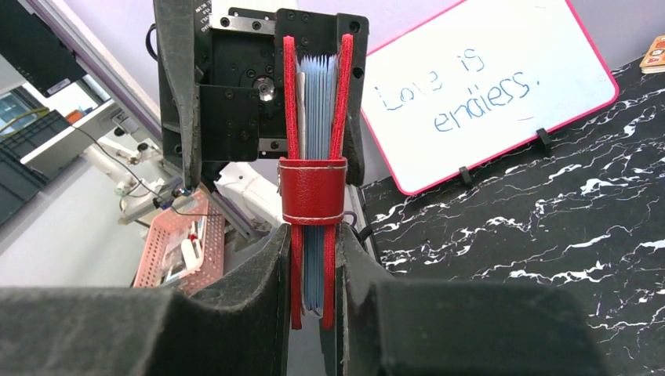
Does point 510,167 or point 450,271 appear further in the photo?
point 510,167

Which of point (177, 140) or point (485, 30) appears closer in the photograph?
point (177, 140)

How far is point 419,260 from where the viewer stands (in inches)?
22.61

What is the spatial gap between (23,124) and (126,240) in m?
1.052

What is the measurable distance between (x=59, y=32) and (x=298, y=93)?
2.257 ft

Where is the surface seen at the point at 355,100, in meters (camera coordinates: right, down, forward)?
(0.013, -0.055, 0.204)

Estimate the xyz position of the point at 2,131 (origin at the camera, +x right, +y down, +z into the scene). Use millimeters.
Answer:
(-2167, -396, 2209)

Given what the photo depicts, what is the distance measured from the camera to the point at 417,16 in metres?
0.655

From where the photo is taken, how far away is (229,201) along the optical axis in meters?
0.830

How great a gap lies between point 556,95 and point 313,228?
0.661 m

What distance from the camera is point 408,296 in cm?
3.3

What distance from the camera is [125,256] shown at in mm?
2549

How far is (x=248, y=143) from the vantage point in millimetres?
231

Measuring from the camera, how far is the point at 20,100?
256.1 centimetres

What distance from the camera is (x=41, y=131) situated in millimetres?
2386

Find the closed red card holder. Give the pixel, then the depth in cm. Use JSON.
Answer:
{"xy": [314, 192], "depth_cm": 12.0}

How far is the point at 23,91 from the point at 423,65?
131.15 inches

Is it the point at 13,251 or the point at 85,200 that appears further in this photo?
the point at 85,200
